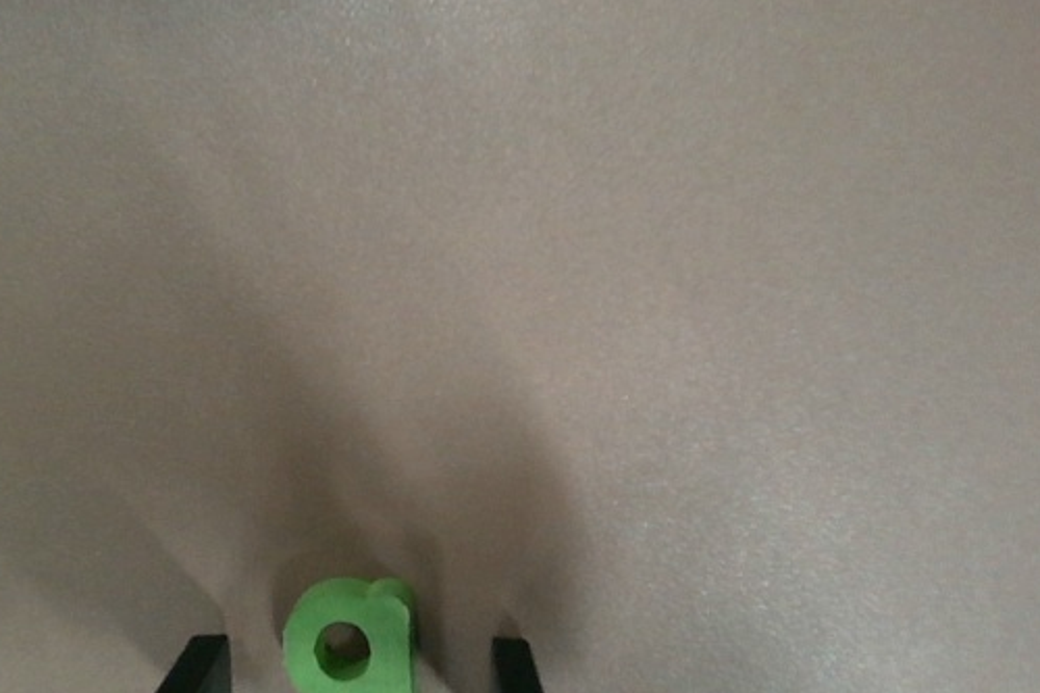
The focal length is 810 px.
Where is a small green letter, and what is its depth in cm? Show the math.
Location: (348, 639)
Edge pixels: (286, 665), (412, 665)
Size in pixels = 412 − 286 = 126 px
Real size ≈ 2.4 cm
Distance = focal length × real size ÷ size in pixels = 810 × 2.4 ÷ 126 = 15.4 cm
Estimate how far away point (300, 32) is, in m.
0.135
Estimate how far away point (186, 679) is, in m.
0.140
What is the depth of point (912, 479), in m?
0.143
